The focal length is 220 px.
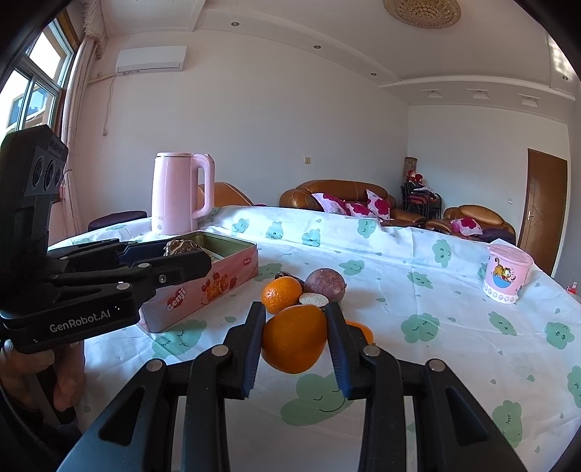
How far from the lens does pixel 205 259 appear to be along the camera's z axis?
5.49 inches

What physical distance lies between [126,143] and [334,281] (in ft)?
8.15

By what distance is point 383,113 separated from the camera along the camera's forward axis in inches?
129.73

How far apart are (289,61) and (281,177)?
5.623 ft

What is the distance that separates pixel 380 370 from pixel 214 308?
220 millimetres

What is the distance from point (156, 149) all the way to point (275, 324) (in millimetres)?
2459

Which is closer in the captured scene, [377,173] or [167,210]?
[167,210]

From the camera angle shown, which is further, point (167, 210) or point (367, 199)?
point (367, 199)

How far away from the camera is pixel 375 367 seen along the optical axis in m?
0.07

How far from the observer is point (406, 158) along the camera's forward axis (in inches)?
154.47

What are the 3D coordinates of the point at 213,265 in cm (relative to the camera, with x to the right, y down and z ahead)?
(-9.6, 1.9, 25.8)

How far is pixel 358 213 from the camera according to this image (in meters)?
2.56

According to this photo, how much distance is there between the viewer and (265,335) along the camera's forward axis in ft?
0.34

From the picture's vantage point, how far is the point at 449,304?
262mm

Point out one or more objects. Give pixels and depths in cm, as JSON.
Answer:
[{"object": "large orange", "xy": [294, 340], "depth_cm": 9.9}, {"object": "purplish round fruit", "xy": [325, 284], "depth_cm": 24.8}]

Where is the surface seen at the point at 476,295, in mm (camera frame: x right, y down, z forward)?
(319, 78, 283)

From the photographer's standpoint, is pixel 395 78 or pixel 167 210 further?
pixel 395 78

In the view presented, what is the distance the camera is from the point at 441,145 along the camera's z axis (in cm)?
324.8
